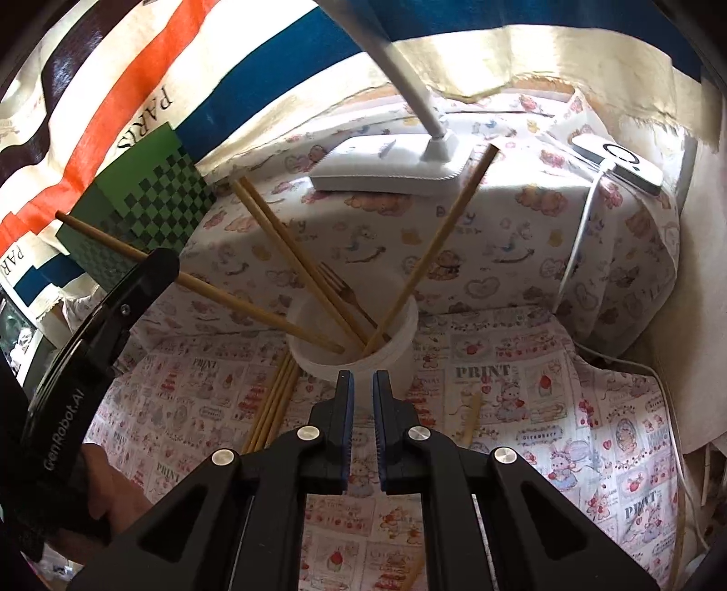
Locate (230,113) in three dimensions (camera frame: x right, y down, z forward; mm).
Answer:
(-151, -218, 233)

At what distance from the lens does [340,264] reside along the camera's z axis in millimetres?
242

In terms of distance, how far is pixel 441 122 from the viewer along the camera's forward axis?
0.16m

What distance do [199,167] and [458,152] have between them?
306 mm

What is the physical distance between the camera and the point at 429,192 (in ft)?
0.59

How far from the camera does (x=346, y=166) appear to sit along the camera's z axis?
7.98 inches

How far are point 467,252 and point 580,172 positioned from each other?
0.429 ft

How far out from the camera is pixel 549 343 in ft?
0.75

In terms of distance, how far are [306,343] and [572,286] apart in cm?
27.3

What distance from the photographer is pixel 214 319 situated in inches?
13.44

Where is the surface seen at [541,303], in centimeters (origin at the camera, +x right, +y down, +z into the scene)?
(19.7, -0.3, 26.5)

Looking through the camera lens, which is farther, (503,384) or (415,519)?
(503,384)

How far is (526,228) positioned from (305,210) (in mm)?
184

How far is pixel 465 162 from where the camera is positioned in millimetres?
173

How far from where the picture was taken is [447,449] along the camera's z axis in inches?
2.64

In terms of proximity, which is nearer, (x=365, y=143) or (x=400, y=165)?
(x=400, y=165)

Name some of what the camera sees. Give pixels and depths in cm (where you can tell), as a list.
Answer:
- white cup (400,359)
- fork (338,284): 22.7 cm
- single chopstick (472,415): 22.0 cm

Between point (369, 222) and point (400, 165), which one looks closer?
point (400, 165)
